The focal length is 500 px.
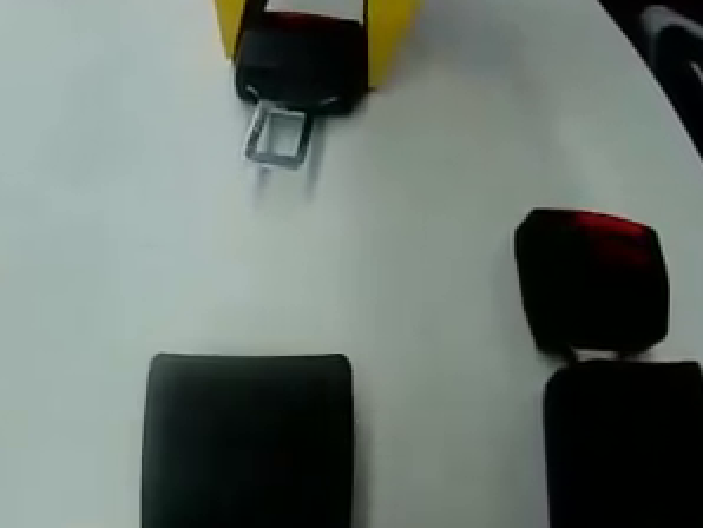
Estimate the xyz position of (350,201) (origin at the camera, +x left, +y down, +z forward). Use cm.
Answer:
(0.0, -2.2, 18.0)

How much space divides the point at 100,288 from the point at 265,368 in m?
0.079

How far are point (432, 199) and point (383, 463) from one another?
9.7 centimetres

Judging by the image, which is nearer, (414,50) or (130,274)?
(130,274)

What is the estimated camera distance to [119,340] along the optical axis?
0.466 ft

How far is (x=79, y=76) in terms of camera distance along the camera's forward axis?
8.02 inches

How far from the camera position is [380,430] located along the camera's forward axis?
0.140m

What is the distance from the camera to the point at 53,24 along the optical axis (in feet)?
0.749

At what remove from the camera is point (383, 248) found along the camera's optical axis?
172mm

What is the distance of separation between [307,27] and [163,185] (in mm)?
91

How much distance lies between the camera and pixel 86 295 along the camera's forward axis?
0.486 ft

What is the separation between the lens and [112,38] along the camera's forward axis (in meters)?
0.221

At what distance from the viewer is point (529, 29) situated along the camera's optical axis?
26.8 centimetres

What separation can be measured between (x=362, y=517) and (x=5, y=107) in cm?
23.4

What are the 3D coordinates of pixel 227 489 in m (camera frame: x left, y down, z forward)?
(0.024, 0.046, 0.091)

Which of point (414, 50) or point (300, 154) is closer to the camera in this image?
point (300, 154)

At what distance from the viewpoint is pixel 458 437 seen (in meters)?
0.142

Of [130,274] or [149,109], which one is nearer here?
[130,274]

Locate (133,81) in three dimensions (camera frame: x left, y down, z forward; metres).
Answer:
(0.095, -0.087, 0.203)

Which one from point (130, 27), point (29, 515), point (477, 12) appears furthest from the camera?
point (477, 12)

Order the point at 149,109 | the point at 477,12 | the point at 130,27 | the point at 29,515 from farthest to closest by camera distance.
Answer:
the point at 477,12
the point at 130,27
the point at 149,109
the point at 29,515

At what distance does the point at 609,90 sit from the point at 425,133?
0.137 meters

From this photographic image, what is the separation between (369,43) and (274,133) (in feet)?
0.185
